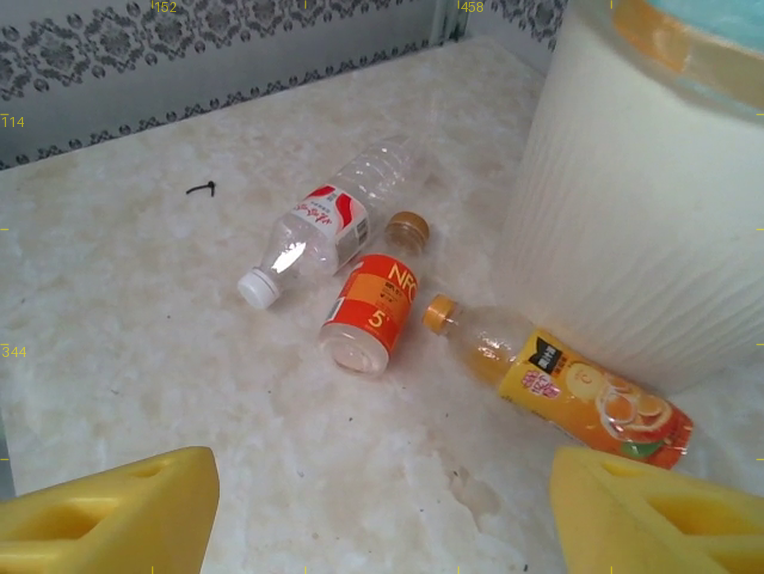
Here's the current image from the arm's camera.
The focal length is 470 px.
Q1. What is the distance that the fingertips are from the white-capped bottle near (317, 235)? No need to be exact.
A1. About 32 cm.

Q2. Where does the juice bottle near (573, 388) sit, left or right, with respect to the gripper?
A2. Right.

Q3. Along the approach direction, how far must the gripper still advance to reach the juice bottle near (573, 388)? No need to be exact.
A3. About 20 cm.

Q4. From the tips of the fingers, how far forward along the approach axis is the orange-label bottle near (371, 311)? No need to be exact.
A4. About 24 cm.

